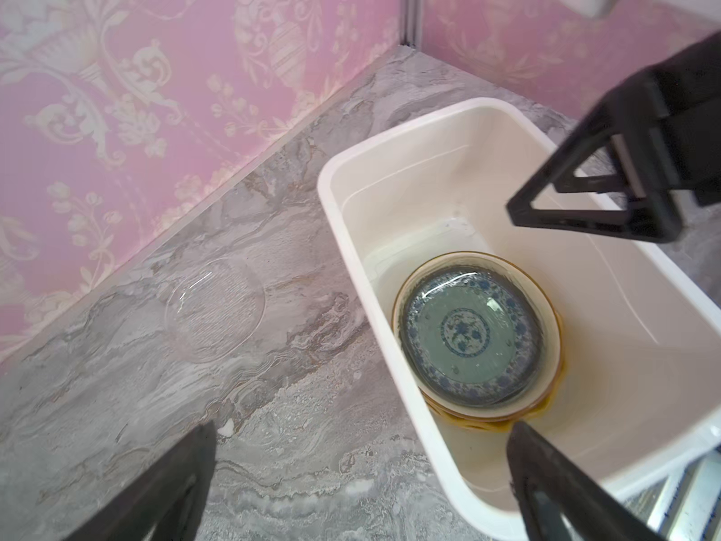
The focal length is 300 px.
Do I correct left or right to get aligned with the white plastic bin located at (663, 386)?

Right, no doubt.

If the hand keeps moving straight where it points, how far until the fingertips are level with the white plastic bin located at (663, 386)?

Around 0.117 m to go.

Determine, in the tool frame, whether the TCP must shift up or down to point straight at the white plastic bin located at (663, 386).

It's down in the gripper's frame.

